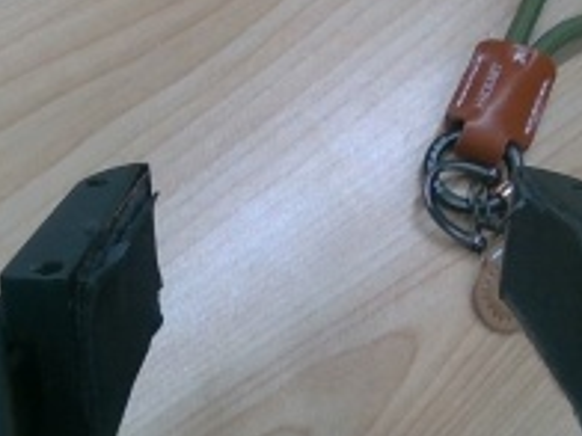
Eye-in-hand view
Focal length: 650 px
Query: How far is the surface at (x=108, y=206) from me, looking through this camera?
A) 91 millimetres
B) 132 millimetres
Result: A)
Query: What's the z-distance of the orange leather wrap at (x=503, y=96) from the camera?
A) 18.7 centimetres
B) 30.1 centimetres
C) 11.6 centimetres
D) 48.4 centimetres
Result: A)
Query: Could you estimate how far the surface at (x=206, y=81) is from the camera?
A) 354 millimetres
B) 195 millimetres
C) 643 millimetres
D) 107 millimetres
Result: B)
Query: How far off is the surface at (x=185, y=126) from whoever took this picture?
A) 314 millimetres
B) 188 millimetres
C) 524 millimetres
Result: B)
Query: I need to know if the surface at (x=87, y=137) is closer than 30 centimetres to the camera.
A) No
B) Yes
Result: B)
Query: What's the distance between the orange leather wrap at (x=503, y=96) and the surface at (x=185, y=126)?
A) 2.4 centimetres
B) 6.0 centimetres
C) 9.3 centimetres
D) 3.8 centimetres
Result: C)
